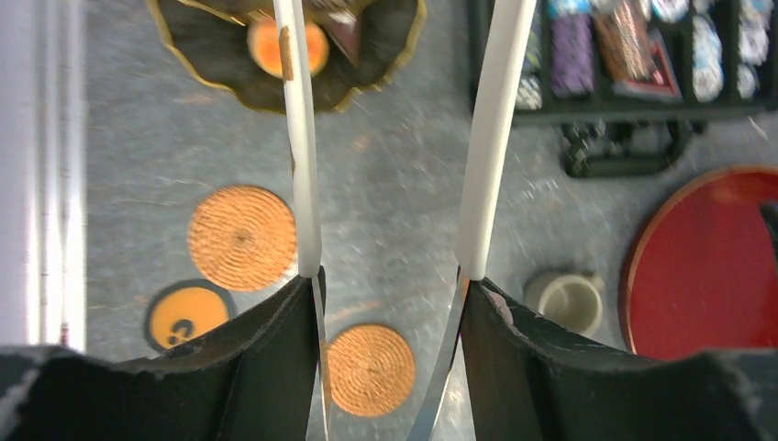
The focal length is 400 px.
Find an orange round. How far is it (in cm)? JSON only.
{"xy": [241, 224], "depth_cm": 39.7}
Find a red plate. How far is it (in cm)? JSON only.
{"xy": [701, 273], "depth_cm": 46.8}
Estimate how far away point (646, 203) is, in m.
0.458
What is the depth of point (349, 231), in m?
0.415
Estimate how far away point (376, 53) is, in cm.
38.9
